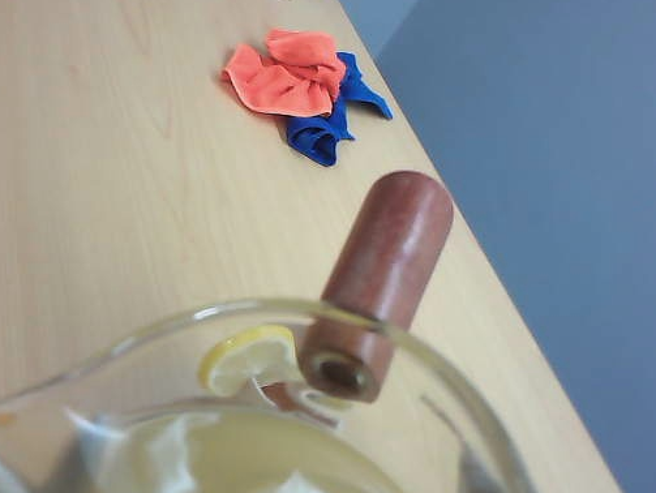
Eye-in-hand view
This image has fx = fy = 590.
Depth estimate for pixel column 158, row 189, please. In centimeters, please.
48.5 cm
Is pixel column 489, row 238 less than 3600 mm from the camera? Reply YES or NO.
YES
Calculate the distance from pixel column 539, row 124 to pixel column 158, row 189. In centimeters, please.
163.5 cm
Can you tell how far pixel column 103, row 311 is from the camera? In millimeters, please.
391 mm
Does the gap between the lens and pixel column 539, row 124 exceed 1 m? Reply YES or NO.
YES
